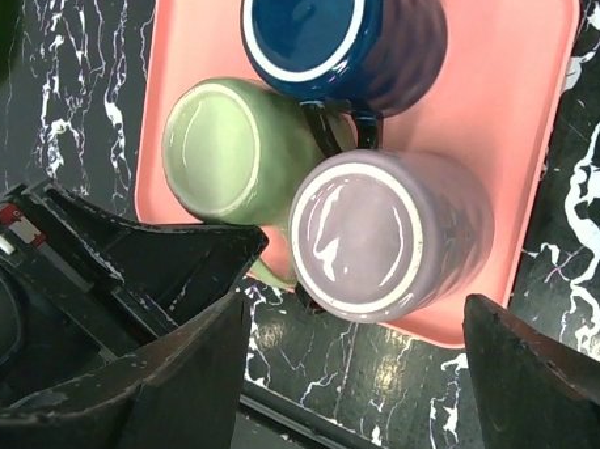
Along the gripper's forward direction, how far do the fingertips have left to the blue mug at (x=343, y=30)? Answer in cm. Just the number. 14.2
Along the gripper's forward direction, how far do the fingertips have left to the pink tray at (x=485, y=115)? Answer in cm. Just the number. 15.8
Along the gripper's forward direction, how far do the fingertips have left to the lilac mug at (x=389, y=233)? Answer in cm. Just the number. 6.9
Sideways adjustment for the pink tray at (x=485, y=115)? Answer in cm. right by 7.3
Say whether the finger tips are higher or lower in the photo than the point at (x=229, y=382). Higher
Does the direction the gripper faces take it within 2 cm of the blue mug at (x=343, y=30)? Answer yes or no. Yes
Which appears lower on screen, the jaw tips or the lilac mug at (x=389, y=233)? The jaw tips
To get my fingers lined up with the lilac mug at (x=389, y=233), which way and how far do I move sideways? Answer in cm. right by 1.5
